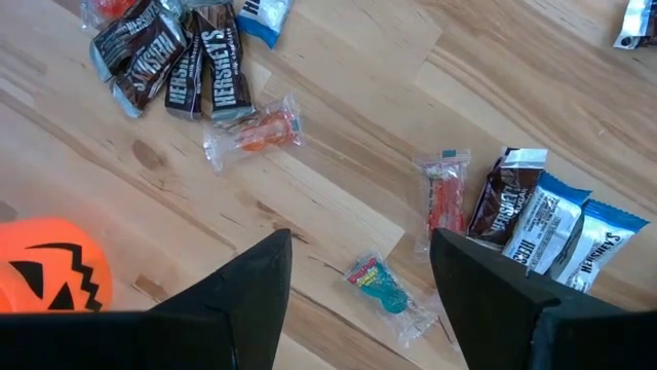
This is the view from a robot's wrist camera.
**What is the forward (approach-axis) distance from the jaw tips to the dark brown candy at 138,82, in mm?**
157 mm

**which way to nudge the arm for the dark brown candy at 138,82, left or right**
left

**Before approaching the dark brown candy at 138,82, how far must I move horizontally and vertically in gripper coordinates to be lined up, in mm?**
156 mm to the left, 41 mm up

